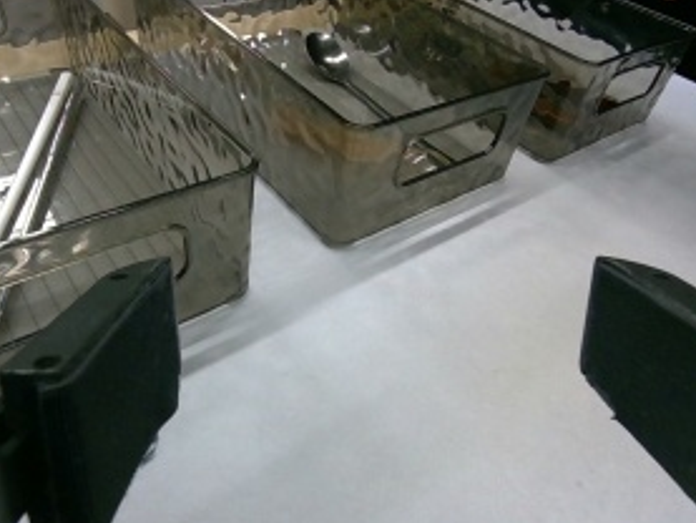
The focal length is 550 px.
Prompt: Depth of the surface at (373, 225) minus depth of the surface at (189, 471)?
a: 17.0 centimetres b: 10.1 centimetres
Response: b

Prompt: In this image, which is closer: the surface at (51, 36) or the surface at (224, 247)?
a: the surface at (224, 247) b: the surface at (51, 36)
Response: a

Prompt: So how far away from us is the surface at (207, 174) in this picture?
a: 15.7 centimetres b: 25.6 centimetres c: 41.7 centimetres
Response: b

Prompt: If I'm looking through this camera, how far away is the surface at (536, 441)?
a: 39.1 centimetres b: 22.9 centimetres
Response: b

Prompt: How far is the surface at (536, 441) from the surface at (224, 247)?
a: 8.7 centimetres b: 15.4 centimetres
Response: b

Prompt: How far apart are the surface at (51, 36) and the surface at (189, 471) in real space, point to point?
a: 53.8 centimetres b: 32.1 centimetres c: 19.1 centimetres
Response: b

Prompt: The surface at (207, 174) to the surface at (373, 225), how far?
a: 6.3 centimetres b: 9.4 centimetres c: 14.0 centimetres
Response: b

Prompt: How far does the surface at (192, 358) lie from the point of view of this shot?
a: 15.7 centimetres b: 23.5 centimetres
Response: b

